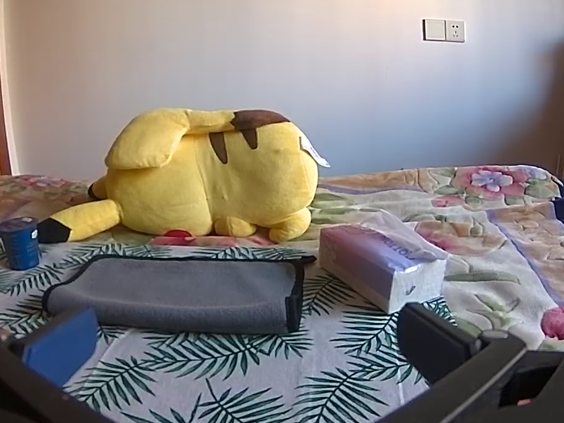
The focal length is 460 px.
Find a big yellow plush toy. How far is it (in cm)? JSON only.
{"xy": [224, 172], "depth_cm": 75.4}
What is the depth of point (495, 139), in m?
1.593
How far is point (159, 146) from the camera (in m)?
0.736
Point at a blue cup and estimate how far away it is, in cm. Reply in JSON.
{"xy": [19, 233], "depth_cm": 58.1}
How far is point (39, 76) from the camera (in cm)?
179.9
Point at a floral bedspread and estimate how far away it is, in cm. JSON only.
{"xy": [535, 281], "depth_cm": 53.8}
